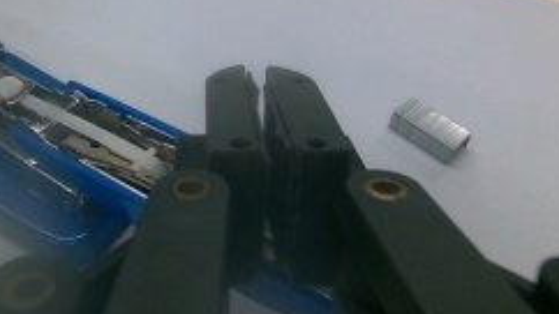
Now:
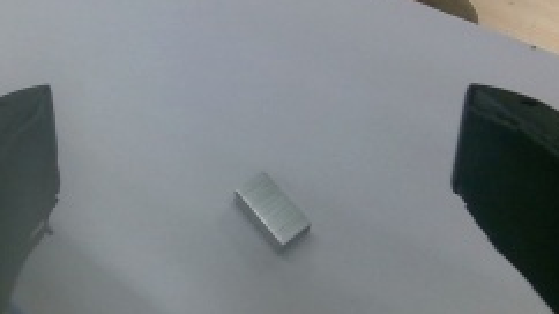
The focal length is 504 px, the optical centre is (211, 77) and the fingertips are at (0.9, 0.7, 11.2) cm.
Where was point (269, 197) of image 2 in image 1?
[427, 114]
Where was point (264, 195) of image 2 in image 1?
[421, 113]
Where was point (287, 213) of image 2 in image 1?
[448, 125]
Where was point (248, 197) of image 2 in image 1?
[407, 114]
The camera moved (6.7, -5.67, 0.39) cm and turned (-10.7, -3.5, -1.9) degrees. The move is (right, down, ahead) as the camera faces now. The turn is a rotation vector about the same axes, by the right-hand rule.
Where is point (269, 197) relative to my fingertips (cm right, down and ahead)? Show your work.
In image 1: (427, 114)
Lens distortion: small
Corrected for the turn = (427, 114) rotated by (10.7, 3.5, 1.9) degrees = (465, 27)
Shift in x = 465 - 269 = 196 px
Pixels from centre = 465 - 211 = 254 px
Depth = (focal length × move right - pixels from centre × move ahead) / shift = (504 × 6.7 - 254 × 0.39) / 196 = (3376.8 - 99.06) / 196 = 3277.74 / 196 = 16.7 cm
Right of the camera = (x - centre x) × depth / focal length = (269 - 211) × 16.7 / 504 = 1.9 cm
Down from the camera = (y - centre y) × depth / focal length = (197 - 77) × 16.7 / 504 = 4.0 cm
Offset = (right, down, depth) - fingertips = (1.9, 4.0, 16.7) - (0.9, 0.7, 11.2) = (1.0, 3.3, 5.5) cm
Between the fingers? no
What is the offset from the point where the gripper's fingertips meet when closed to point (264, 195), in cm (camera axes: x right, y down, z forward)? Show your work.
In image 1: (421, 113)
Lens distortion: small
Corrected for the turn = (421, 113) rotated by (10.7, 3.5, 1.9) degrees = (459, 26)
Shift in x = 459 - 264 = 195 px
Pixels from centre = 459 - 211 = 248 px
Depth = (focal length × move right - pixels from centre × move ahead) / shift = (504 × 6.7 - 248 × 0.39) / 195 = (3376.8 - 96.72) / 195 = 3280.08 / 195 = 16.8 cm
Right of the camera = (x - centre x) × depth / focal length = (264 - 211) × 16.8 / 504 = 1.8 cm
Down from the camera = (y - centre y) × depth / focal length = (195 - 77) × 16.8 / 504 = 3.9 cm
Offset = (right, down, depth) - fingertips = (1.8, 3.9, 16.8) - (0.9, 0.7, 11.2) = (0.9, 3.2, 5.6) cm
Between the fingers? no
